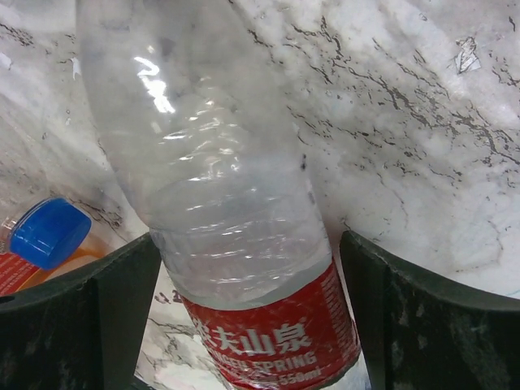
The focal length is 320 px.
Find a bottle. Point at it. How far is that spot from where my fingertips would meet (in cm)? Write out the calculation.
Where the fingertips would meet: at (249, 239), depth ≈ 14.9 cm
Bottle: at (197, 134), depth ≈ 12.4 cm
Forward = object depth - fingertip depth = 12.4 - 14.9 = -2.5 cm
Right of the fingertips ≈ -1.9 cm
Down from the fingertips ≈ -4.4 cm
Straight-line distance = √(forward² + right² + down²) = √((-2.5)² + (-1.9)² + (-4.4)²) = 5.4 cm
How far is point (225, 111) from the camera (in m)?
0.13
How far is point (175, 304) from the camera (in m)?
0.19
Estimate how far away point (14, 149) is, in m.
0.17
